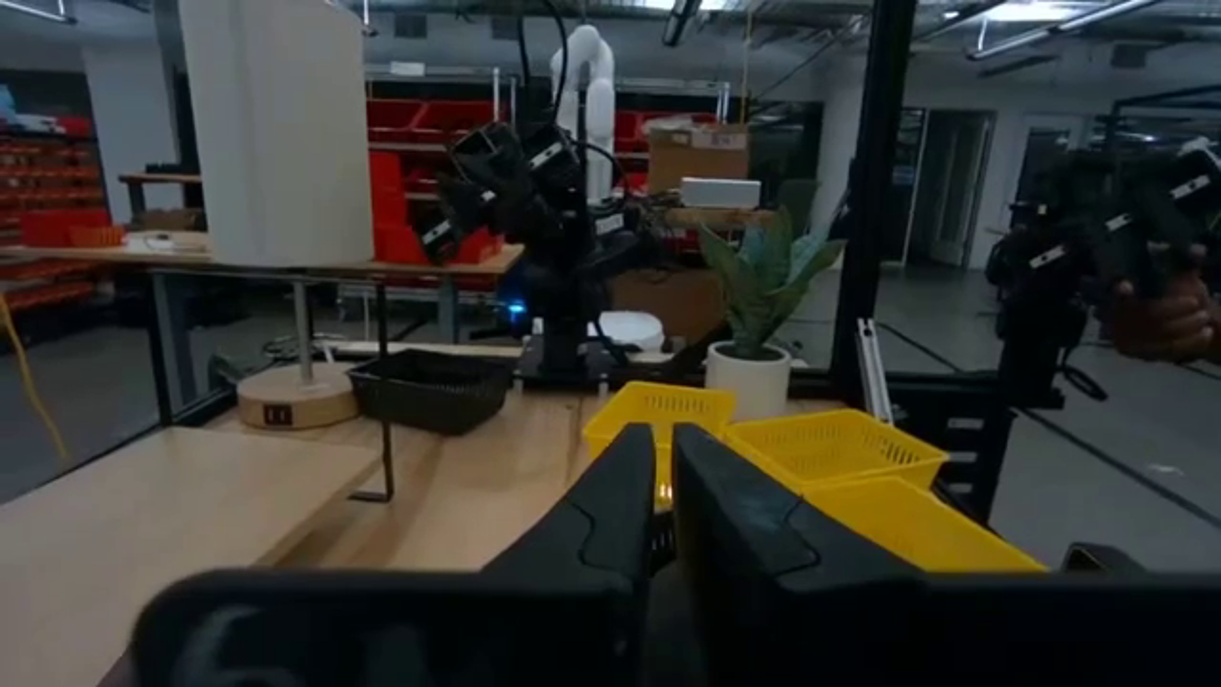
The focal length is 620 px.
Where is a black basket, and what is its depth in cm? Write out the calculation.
Position in the image: (434, 392)
Endpoints: (352, 381), (503, 402)
Apparent span = sqrt((503 - 352)^2 + (402 - 381)^2) = 152 px
Real span ≈ 16.6 cm
Distance from the camera = focal length * real span / apparent span = 620 * 16.6 / 152 = 67.7 cm
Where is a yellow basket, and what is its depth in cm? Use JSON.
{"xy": [655, 403], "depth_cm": 63.6}
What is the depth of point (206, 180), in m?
0.584
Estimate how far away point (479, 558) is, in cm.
44.2
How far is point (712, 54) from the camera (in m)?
4.631
